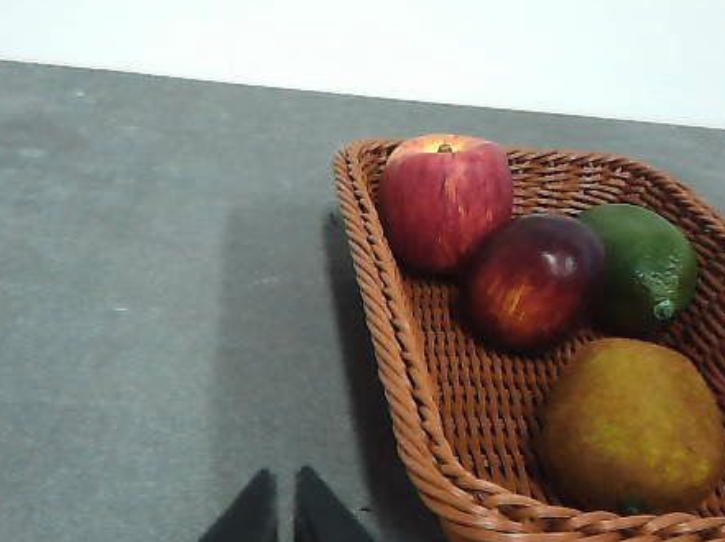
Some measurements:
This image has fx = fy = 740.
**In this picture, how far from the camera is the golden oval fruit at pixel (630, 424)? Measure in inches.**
The depth is 9.9 in.

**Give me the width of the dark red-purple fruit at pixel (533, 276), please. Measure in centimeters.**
Around 5.6 cm across.

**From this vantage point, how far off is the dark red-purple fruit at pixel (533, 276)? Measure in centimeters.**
It's 32.4 cm away.

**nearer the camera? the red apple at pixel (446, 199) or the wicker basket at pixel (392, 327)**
It looks like the wicker basket is nearer.

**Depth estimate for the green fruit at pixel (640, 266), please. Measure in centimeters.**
Close to 34.5 cm.

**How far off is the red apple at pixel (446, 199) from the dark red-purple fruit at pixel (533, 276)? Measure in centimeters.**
It comes to 6.4 cm.

